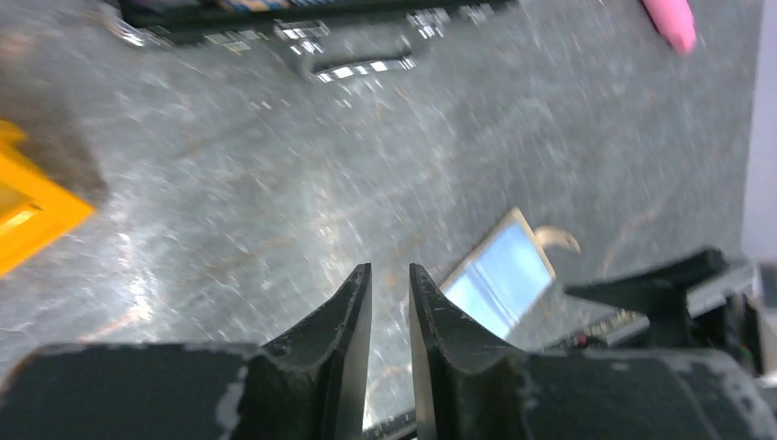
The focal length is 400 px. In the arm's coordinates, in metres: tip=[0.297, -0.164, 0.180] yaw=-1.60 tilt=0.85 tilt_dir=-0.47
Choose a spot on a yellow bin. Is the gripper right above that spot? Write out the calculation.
Yellow bin: at (41, 211)
Where the gripper would land: (292, 219)
Gap right in the picture ≈ -0.135 m
Gap up in the picture ≈ 0.017 m
Picture right, in the arm's axes = (cos(yaw), sin(yaw)) = (cos(-1.60), sin(-1.60)) = (-0.029, -1.000)
Picture up, in the arm's axes = (-sin(yaw), cos(yaw)) = (1.000, -0.029)
Move = gap right · picture right + gap up · picture up = -0.135 · (-0.029, -1.000) + 0.017 · (1.000, -0.029) = (0.021, 0.135) m
New position = tip + move = (0.297, -0.164) + (0.021, 0.135) = (0.318, -0.029) m
Length of the move = √(0.021² + 0.135²) = 0.137 m
Lined up (within 0.02 m)? 0.137 ≥ 0.02, so no
